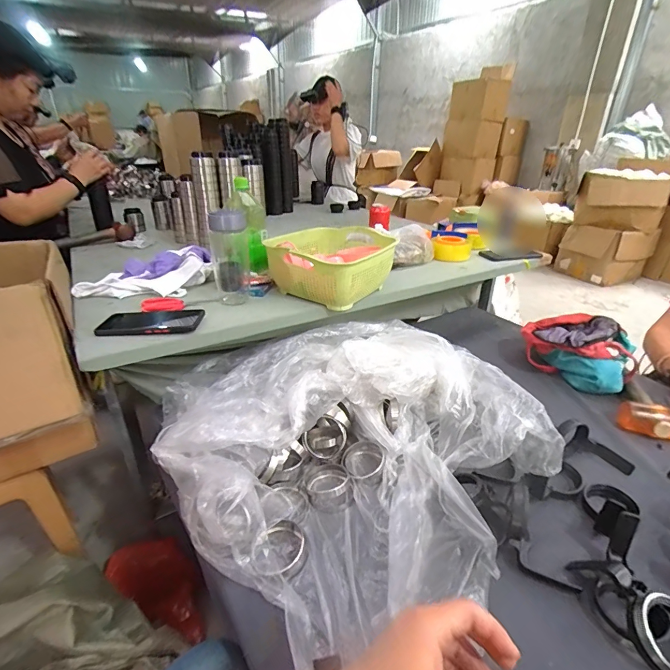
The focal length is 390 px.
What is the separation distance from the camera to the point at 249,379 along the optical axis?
65.0 centimetres

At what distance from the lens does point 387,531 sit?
516mm

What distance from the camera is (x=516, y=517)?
1.663ft

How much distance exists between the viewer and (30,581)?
2.387ft

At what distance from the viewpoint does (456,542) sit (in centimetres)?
44.7

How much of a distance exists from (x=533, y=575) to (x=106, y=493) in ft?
3.982

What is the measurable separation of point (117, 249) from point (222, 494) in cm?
105.1

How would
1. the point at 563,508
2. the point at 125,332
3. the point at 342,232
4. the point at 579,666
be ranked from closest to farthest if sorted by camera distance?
the point at 579,666 → the point at 563,508 → the point at 125,332 → the point at 342,232

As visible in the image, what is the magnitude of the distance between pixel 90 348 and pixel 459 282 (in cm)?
78.7

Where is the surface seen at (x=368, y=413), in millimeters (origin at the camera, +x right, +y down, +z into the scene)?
(57, 132, 653)

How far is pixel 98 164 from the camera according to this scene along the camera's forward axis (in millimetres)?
1477

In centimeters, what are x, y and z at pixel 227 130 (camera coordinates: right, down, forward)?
(-58.8, -111.5, 211.8)

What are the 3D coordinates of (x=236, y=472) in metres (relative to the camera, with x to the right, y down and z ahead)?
(-0.130, 0.183, 0.517)

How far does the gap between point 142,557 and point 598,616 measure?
2.919ft

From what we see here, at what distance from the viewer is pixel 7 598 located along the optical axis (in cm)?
71.7

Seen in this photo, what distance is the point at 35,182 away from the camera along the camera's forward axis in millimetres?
1211

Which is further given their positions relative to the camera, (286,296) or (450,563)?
(286,296)

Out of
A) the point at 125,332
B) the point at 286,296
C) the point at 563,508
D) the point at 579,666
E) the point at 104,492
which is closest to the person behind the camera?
the point at 579,666

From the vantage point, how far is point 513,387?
551 mm

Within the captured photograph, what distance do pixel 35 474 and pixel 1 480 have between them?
0.047m

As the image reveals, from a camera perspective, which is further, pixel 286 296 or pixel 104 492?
pixel 104 492

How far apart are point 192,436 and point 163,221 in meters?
1.283

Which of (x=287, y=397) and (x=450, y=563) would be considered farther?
(x=287, y=397)
